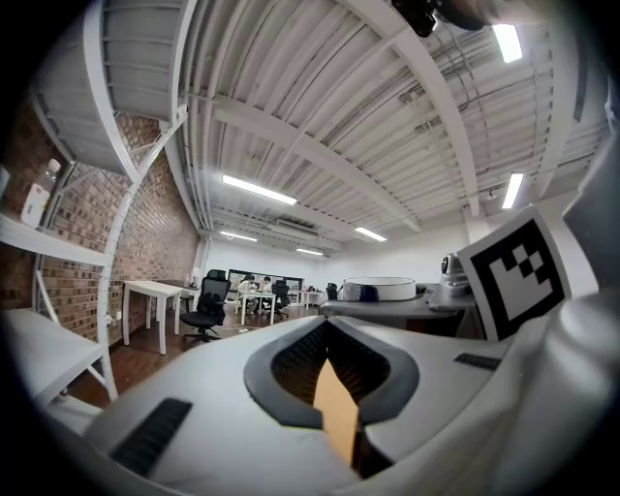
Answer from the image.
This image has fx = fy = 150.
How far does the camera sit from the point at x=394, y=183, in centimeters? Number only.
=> 234
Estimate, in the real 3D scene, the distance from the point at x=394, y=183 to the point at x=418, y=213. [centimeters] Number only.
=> 146
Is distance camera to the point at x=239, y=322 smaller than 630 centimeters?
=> Yes
